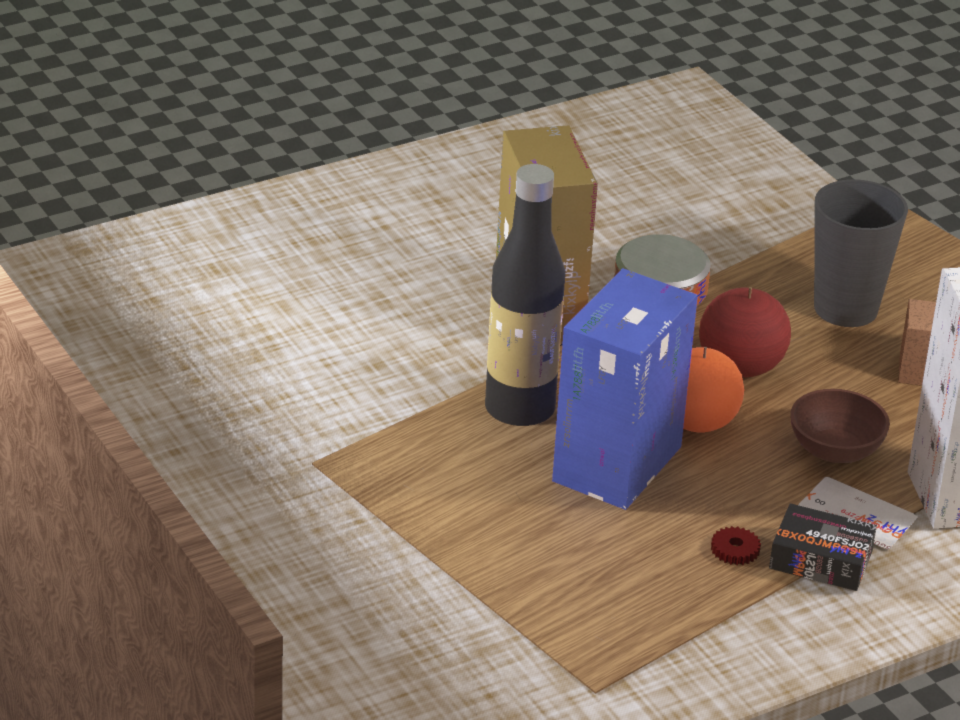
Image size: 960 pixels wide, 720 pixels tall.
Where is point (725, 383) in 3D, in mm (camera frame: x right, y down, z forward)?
(203, 19, 2336)

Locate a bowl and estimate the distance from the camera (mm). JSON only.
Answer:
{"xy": [839, 424], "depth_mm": 2380}

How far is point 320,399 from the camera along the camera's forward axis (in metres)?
2.39

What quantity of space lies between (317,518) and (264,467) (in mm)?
79

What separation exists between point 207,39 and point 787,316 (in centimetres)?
228.4

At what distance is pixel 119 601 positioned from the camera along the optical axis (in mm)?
1989

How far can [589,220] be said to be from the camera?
239.6cm

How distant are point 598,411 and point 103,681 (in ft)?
1.48

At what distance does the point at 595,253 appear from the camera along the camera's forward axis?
8.495 ft

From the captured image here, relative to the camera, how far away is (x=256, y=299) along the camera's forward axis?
98.65 inches

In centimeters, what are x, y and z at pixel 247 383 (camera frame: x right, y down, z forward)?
(-19.8, 2.0, 240.4)

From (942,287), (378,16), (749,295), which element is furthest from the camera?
(378,16)

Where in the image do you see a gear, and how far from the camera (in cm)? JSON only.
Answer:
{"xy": [738, 552], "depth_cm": 223.5}

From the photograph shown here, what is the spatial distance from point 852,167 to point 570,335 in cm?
217.0

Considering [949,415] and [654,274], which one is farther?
[654,274]

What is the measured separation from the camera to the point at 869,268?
246.4 centimetres

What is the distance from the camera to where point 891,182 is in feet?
14.05

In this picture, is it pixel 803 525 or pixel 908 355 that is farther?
pixel 908 355

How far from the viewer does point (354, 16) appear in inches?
182.09
